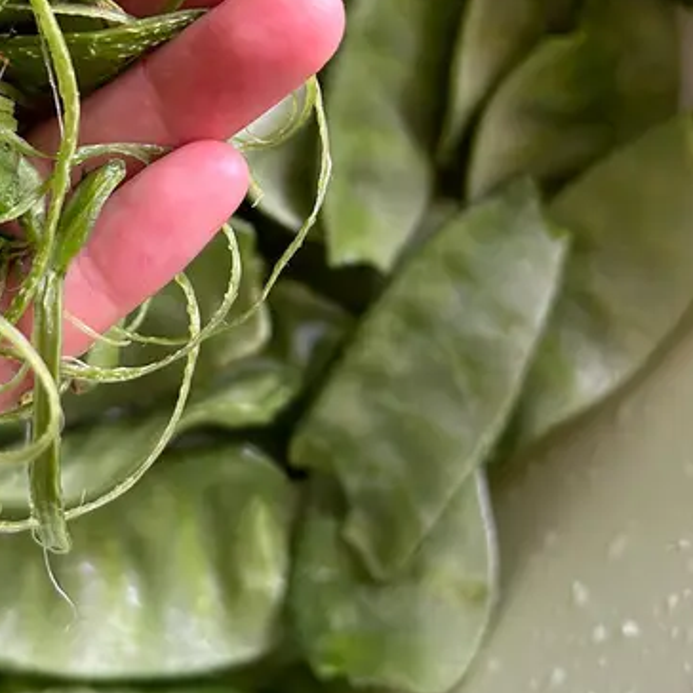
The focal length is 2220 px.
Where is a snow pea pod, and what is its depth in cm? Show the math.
Pixel: (435, 372)
Endpoints: (351, 543), (530, 185)
Span in pixels = √((530 − 351)² + (543 − 185)²) = 400 px
Physical span ≈ 8.4 cm
Depth = focal length × physical span / span in pixels = 2220 × 8.4 / 400 = 46.6 cm
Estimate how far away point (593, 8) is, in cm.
50.7
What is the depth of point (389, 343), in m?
0.472
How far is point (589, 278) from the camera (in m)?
0.485
